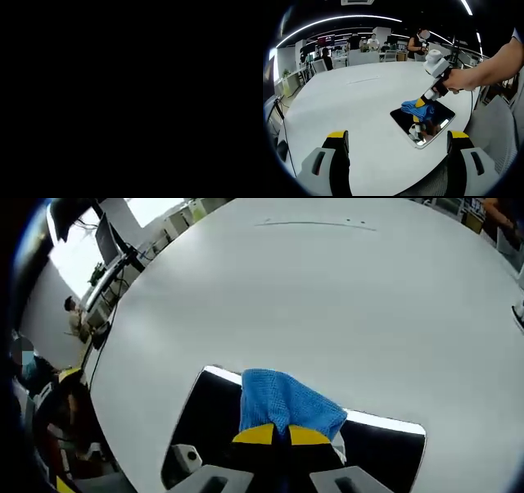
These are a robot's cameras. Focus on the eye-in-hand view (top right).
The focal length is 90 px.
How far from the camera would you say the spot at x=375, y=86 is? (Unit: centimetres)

50.6

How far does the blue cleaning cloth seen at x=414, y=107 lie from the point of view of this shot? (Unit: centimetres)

30.7

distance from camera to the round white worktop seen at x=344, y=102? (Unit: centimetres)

35.2

